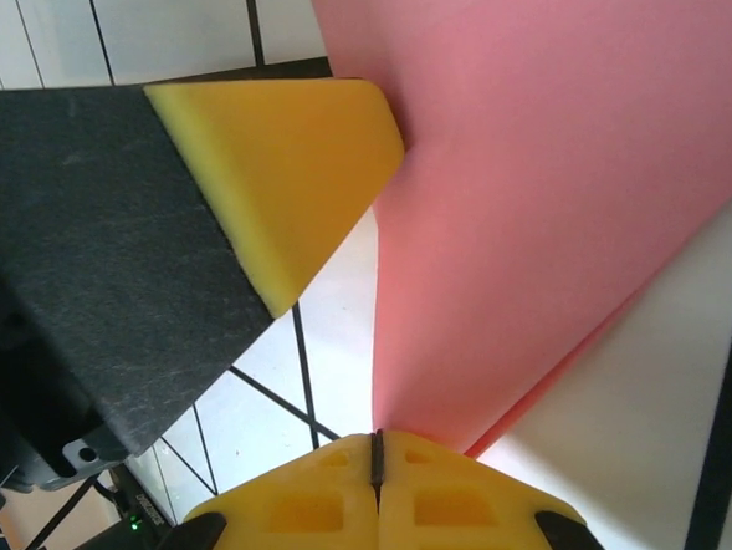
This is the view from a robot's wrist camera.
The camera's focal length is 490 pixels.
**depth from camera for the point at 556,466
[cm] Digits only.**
8.9

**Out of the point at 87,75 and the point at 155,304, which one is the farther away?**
point at 87,75

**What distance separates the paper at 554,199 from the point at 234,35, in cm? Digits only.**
8.8

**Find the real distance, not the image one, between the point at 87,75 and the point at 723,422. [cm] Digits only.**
23.1

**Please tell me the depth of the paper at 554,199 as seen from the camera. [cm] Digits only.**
7.3

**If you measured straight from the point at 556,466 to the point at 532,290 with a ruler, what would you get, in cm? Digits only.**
3.5

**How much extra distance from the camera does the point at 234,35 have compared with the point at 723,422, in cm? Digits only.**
5.2

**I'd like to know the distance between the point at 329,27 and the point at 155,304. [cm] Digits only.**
6.3

